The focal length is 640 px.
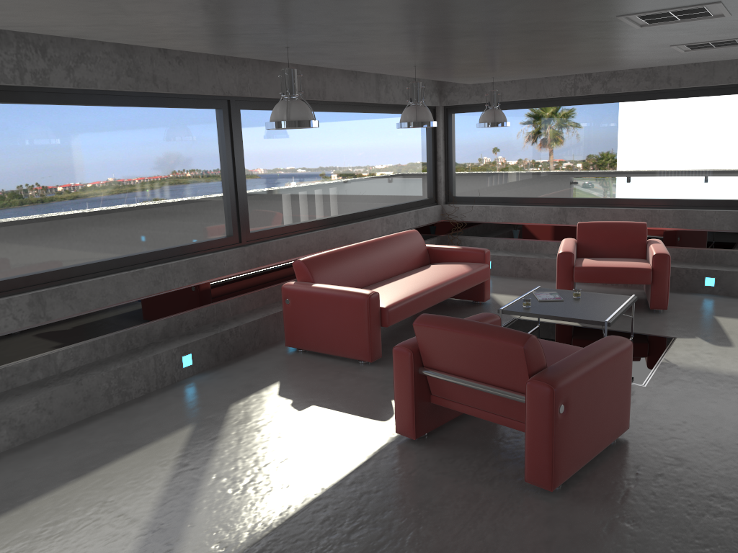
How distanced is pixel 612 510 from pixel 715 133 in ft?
20.2

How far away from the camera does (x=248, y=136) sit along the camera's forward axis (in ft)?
21.8

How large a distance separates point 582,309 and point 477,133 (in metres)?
4.63

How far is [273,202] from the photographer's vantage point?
703 centimetres

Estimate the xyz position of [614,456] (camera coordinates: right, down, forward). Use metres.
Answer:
(1.51, 1.11, 3.94)

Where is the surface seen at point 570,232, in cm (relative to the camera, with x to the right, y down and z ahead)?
(281, -61, 891)

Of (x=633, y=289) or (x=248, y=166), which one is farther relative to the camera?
(x=633, y=289)

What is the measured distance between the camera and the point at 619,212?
27.9ft

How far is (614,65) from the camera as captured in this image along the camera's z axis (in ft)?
21.8

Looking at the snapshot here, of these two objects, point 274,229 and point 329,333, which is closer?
point 329,333

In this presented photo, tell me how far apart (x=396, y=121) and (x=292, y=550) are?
6823mm

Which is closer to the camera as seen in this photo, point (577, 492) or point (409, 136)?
point (577, 492)

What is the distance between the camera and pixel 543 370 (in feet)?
11.7

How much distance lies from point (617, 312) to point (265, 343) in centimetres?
333

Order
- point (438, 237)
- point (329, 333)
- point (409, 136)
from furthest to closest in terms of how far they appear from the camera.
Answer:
point (438, 237) > point (409, 136) > point (329, 333)

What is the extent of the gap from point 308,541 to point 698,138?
718cm

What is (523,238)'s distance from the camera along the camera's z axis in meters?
9.32

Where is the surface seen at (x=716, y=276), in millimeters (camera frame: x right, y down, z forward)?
(4149, 4, 7641)

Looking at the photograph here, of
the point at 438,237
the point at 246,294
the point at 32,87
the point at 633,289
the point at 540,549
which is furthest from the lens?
the point at 438,237

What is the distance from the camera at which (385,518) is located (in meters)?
3.38

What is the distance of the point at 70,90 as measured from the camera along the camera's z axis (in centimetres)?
494

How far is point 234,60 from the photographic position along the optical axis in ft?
20.3

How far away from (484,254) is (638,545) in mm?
4701
